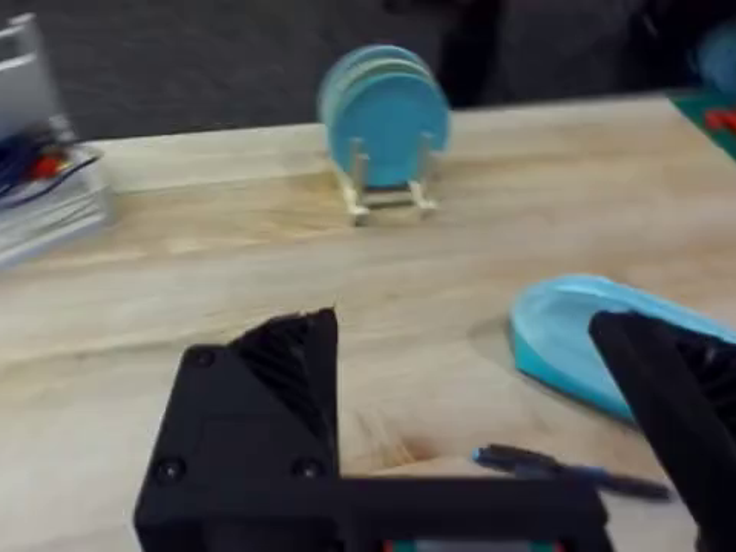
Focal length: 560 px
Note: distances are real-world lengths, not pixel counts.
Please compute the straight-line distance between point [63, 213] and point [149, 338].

Measured point to point, point [63, 213] and point [149, 338] are 15.1 cm apart.

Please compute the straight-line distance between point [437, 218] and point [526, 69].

Measured point to point, point [437, 218] and point [526, 69] are 210.8 cm apart.

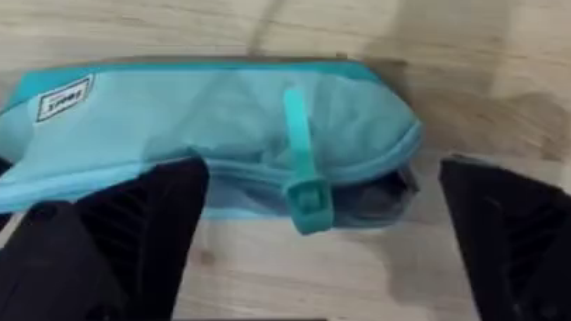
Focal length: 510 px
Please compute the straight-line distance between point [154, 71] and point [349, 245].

Measured point to point, point [154, 71] and point [349, 245] are 15.2 cm apart.

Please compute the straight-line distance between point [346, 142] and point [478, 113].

Measured point to point, point [346, 142] and point [478, 113] are 10.2 cm apart.

